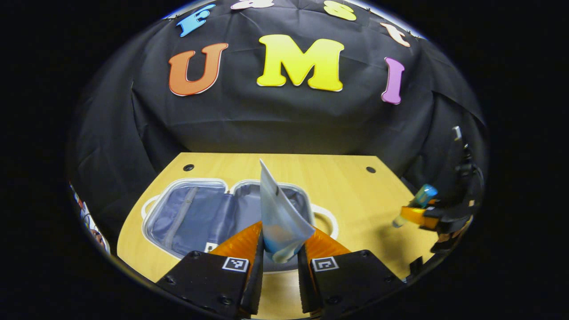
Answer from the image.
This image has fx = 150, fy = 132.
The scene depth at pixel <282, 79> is 18.1 inches.
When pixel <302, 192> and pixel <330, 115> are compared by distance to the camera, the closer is pixel <302, 192>.
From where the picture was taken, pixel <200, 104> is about 18.8 inches away.
